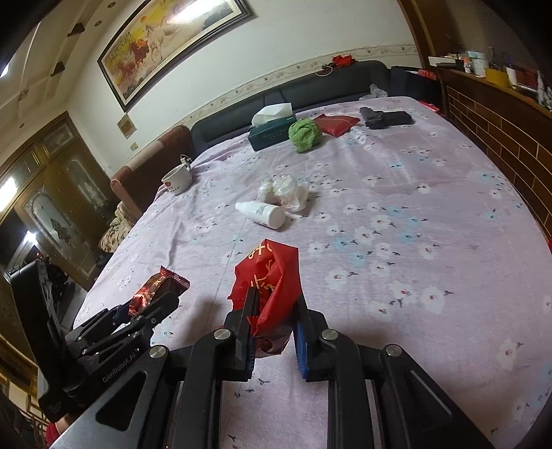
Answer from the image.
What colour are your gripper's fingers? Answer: Your gripper's fingers are black.
Estimate the camera's range to the point at x=409, y=221. No need to be exact. Answer: About 0.20m.
Find the depth of the crumpled red wrapper seen at x=267, y=280. No need to be exact. Answer: About 0.11m.
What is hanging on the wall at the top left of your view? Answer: It is a large framed picture.
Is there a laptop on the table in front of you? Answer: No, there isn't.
